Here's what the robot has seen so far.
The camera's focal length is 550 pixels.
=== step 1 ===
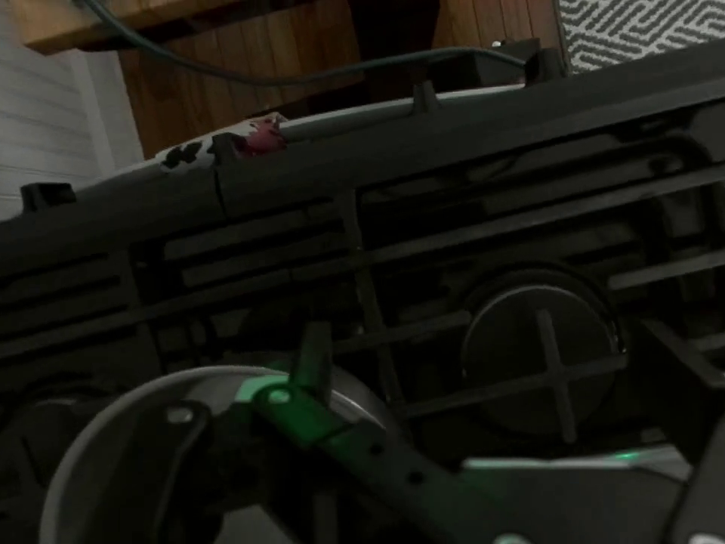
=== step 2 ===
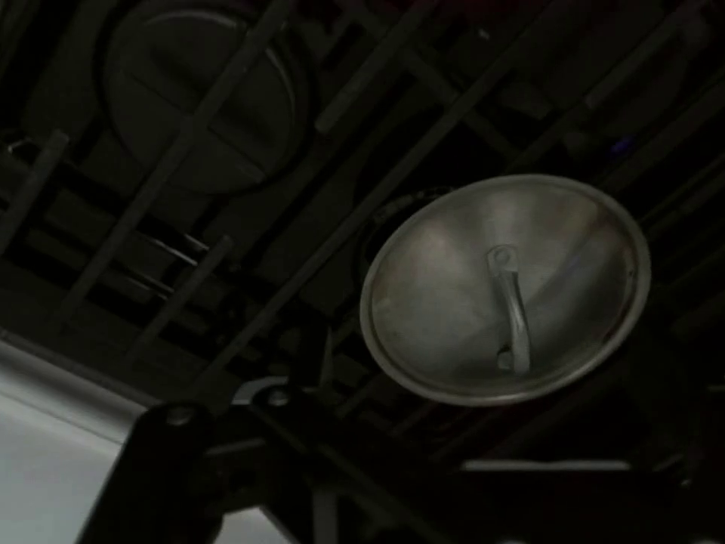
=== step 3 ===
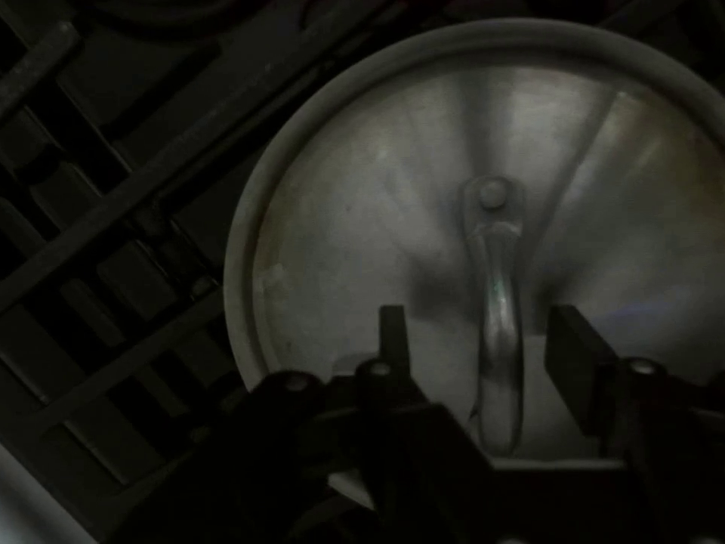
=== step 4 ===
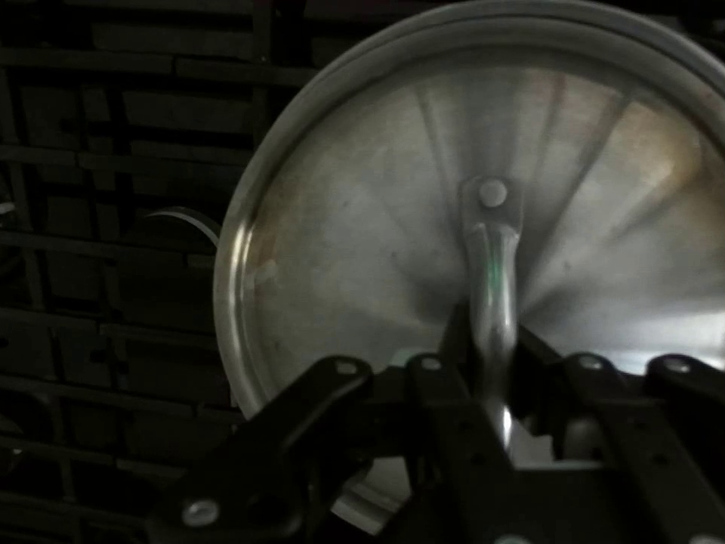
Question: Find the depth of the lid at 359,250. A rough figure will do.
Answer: The lid at 359,250 appears at a camera distance of 19 centimetres.

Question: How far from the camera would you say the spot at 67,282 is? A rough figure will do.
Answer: Measured from the camera, the spot at 67,282 is 36 centimetres away.

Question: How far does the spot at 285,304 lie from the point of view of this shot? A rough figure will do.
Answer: Seen from the camera, the spot at 285,304 lies at a depth of 20 centimetres.

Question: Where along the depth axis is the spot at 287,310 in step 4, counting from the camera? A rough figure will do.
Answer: The spot at 287,310 in step 4 lies at roughly 20 centimetres from the camera.

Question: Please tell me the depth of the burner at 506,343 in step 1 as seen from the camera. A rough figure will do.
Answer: The distance from the camera to the burner at 506,343 in step 1 is 39 centimetres.

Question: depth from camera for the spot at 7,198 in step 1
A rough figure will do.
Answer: The picture puts the spot at 7,198 in step 1 at a depth of 83 centimetres.

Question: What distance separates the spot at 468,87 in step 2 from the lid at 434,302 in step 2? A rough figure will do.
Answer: The vector from the spot at 468,87 in step 2 to the lid at 434,302 in step 2 has a length of 14 centimetres.

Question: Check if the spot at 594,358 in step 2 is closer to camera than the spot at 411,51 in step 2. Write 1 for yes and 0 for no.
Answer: 0

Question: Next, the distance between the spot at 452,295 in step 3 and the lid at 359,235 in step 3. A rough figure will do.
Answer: The distance of the spot at 452,295 in step 3 from the lid at 359,235 in step 3 is about 4 centimetres.

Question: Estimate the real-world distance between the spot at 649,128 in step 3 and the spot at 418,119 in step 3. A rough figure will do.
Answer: The vector from the spot at 649,128 in step 3 to the spot at 418,119 in step 3 has a length of 7 centimetres.

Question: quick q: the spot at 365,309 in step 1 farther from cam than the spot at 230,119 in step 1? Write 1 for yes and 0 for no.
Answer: 0

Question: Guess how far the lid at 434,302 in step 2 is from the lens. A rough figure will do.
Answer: Measured from the camera, the lid at 434,302 in step 2 is 37 centimetres away.

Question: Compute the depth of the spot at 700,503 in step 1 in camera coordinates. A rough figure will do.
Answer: Looking through the camera, the spot at 700,503 in step 1 is about 7 centimetres away.

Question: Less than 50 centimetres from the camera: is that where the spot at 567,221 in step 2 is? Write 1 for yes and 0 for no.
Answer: 1

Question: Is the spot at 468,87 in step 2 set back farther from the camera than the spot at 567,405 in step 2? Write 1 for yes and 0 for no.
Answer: 0

